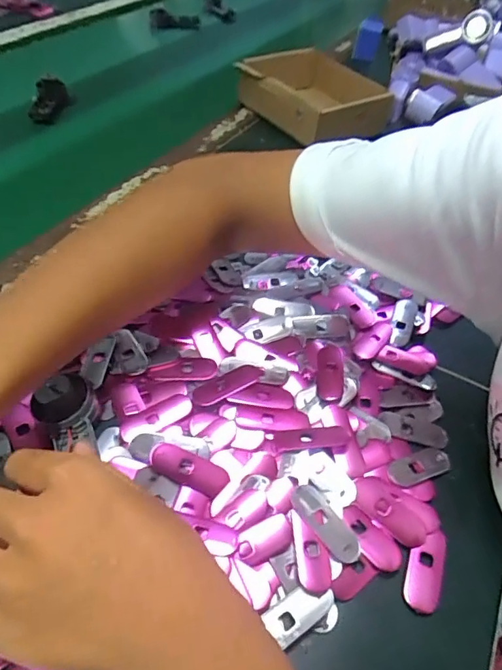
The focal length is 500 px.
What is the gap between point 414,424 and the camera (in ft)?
1.158

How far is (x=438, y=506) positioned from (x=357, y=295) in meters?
0.181

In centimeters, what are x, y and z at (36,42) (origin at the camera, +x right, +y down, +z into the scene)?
(-36.1, -49.3, 84.7)

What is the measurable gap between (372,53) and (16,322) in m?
0.921

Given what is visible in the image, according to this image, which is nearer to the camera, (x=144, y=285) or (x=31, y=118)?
(x=144, y=285)

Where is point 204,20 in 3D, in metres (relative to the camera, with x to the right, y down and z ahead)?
(-0.092, -0.616, 0.985)

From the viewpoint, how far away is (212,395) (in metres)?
0.340

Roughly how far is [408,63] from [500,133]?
633mm

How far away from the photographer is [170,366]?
356 mm

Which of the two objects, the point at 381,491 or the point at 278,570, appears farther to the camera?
the point at 381,491

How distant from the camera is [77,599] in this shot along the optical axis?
193 mm

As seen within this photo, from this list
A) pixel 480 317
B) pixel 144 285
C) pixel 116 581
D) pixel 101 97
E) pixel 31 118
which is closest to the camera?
pixel 116 581

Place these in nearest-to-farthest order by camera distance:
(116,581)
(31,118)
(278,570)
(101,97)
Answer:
(116,581) < (278,570) < (31,118) < (101,97)

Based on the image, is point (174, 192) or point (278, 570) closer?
point (278, 570)

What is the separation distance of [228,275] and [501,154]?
240 mm

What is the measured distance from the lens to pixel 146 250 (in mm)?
303

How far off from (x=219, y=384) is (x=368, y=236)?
13.9 centimetres

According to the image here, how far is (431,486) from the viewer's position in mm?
319

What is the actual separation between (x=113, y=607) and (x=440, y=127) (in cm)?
28.0

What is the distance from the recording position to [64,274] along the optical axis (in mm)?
281

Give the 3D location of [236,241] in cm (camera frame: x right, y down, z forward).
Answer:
(-1.0, -6.2, 33.6)

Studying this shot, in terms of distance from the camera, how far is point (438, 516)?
30.7cm

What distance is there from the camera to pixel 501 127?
0.247 metres
